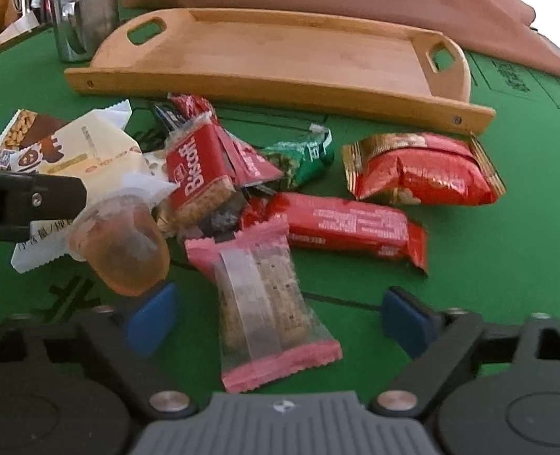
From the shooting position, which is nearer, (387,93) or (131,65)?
(387,93)

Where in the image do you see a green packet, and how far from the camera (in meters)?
[306,155], 0.216 meters

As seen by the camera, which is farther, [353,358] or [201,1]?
[201,1]

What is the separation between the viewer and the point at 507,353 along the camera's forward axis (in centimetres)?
8.2

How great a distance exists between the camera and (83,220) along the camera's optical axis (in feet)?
0.479

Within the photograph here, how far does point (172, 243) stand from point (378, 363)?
0.110 m

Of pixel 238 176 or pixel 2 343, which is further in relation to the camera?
pixel 238 176

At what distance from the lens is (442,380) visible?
0.064 m

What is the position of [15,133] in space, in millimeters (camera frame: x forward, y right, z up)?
(230, -193, 64)

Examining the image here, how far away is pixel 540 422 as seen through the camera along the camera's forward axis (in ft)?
0.150

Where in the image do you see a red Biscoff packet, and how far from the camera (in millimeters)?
(198, 171), 185 millimeters

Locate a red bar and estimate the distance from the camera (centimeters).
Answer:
(342, 223), 18.3 centimeters

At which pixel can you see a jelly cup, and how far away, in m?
[123,249], 0.147 m

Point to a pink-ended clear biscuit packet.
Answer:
(269, 307)

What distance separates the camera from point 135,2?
60.5 cm

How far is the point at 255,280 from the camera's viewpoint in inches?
5.80

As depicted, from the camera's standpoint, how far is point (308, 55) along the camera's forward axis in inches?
14.82

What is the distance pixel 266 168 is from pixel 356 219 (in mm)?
54

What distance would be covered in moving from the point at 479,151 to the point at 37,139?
0.953ft

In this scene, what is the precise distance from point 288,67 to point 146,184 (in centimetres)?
22.6

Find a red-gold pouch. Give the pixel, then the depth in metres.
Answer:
(426, 171), 0.194 metres

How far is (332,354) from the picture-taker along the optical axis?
0.144 m

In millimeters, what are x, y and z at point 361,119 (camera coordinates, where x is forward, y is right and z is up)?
(292, 64, 84)
